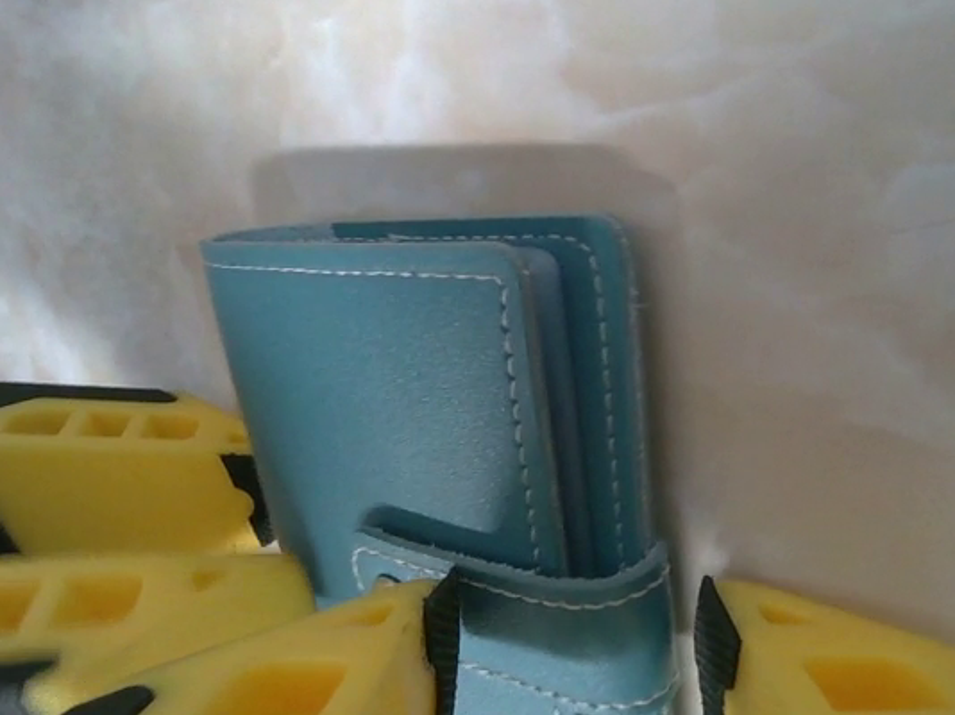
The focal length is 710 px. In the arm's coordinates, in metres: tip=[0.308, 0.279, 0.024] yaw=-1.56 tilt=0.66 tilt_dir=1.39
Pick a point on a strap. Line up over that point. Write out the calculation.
Strap: pixel (555, 599)
Going straight down, the gripper lands at: (577, 612)
Error right in the picture ≈ 0.000 m
Error up in the picture ≈ 0.005 m
Picture right, in the arm's axes = (cos(yaw), sin(yaw)) = (cos(-1.56), sin(-1.56)) = (0.011, -1.000)
Picture up, in the arm's axes = (-sin(yaw), cos(yaw)) = (1.000, 0.011)
Move = error right × picture right + error up × picture up = 0.000 × (0.011, -1.000) + 0.005 × (1.000, 0.011) = (0.005, 0.000) m
Goal = tip + move = (0.308, 0.279) + (0.005, 0.000) = (0.313, 0.279) m
Length of the move = √(0.005² + 0.000²) = 0.005 m
Lined up already (within 0.02 m)? 0.005 < 0.02, so yes
